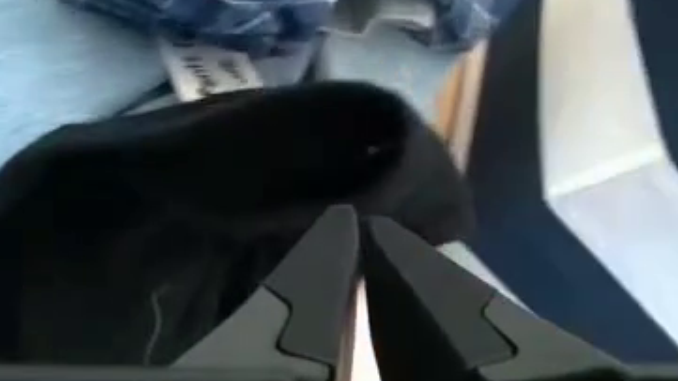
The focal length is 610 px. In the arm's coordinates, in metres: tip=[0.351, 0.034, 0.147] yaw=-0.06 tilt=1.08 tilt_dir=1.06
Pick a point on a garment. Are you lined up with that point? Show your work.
Garment: pixel (119, 237)
Going straight down, the gripper lands at: (140, 338)
Gap right in the picture ≈ -0.013 m
Gap up in the picture ≈ 0.022 m
Picture right, in the arm's axes = (cos(yaw), sin(yaw)) = (cos(-0.06), sin(-0.06)) = (0.998, -0.060)
Picture up, in the arm's axes = (-sin(yaw), cos(yaw)) = (0.060, 0.998)
Move = gap right * picture right + gap up * picture up = -0.013 * (0.998, -0.060) + 0.022 * (0.060, 0.998) = (-0.012, 0.023) m
Goal = tip + move = (0.351, 0.034) + (-0.012, 0.023) = (0.339, 0.057) m
Length of the move = sqrt((-0.012)^2 + 0.023^2) = 0.026 m
Lined up (within 0.02 m)? 0.026 >= 0.02, so no
